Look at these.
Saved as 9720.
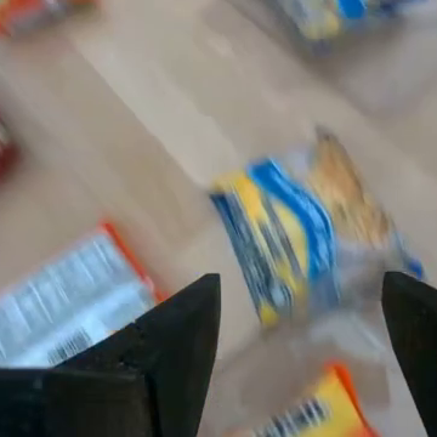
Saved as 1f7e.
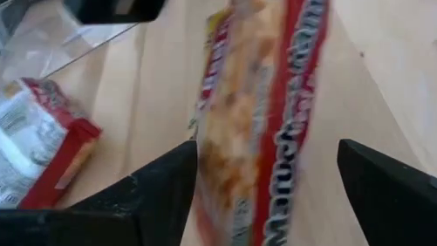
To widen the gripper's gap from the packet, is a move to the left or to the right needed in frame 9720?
left
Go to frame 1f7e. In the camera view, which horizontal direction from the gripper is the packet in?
left
